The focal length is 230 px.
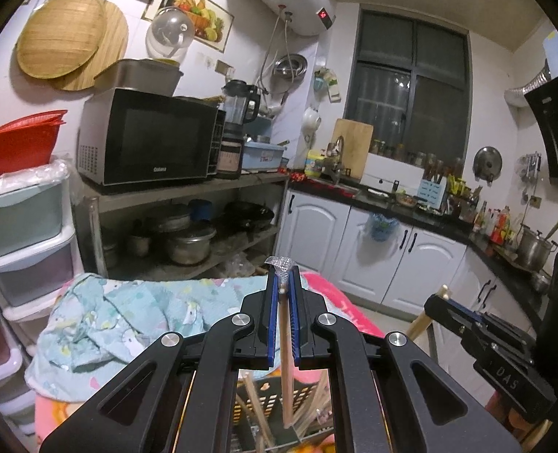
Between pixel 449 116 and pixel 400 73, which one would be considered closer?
pixel 449 116

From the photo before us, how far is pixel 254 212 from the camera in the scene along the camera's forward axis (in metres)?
1.416

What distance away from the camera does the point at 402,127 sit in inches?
64.11

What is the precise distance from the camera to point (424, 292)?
1213mm

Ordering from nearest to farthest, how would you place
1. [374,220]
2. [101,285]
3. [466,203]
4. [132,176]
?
[101,285]
[132,176]
[374,220]
[466,203]

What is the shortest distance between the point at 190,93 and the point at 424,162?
1.750 m

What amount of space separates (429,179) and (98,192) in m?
2.011

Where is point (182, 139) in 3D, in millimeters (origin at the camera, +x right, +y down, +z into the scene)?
(-299, -271, 620)

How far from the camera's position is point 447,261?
110.3cm

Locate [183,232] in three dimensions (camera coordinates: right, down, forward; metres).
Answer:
(-0.385, 0.024, 0.852)

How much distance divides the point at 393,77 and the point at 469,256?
1.654 metres

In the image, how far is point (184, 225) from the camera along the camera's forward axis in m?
0.885

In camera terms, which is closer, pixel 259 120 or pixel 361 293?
pixel 259 120

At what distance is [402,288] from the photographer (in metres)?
1.282

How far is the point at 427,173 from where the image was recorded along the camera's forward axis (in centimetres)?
150.5

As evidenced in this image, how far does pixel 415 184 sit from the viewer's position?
1556 millimetres

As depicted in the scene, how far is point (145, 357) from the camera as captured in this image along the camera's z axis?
0.054 m

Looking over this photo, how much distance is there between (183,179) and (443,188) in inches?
71.34

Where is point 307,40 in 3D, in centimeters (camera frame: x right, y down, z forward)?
(22.6, -149.7, 134.5)

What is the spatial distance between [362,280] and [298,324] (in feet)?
4.798

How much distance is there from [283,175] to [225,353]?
1322 mm

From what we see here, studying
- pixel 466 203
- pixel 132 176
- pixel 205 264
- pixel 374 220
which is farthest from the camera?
pixel 466 203

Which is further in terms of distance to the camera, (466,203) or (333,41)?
(333,41)
